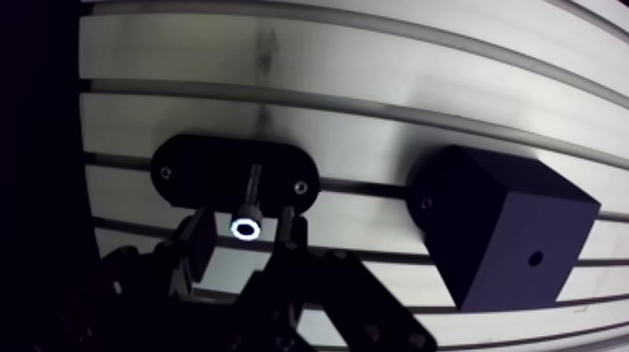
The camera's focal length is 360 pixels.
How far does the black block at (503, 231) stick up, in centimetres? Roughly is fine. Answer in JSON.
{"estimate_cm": 7}

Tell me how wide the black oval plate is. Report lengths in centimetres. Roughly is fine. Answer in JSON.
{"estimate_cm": 4}

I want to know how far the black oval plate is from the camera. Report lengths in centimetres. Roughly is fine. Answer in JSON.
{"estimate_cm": 20}

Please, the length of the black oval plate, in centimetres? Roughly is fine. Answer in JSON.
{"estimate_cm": 10}

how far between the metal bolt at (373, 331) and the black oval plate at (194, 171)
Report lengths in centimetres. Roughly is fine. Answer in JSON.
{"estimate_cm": 15}

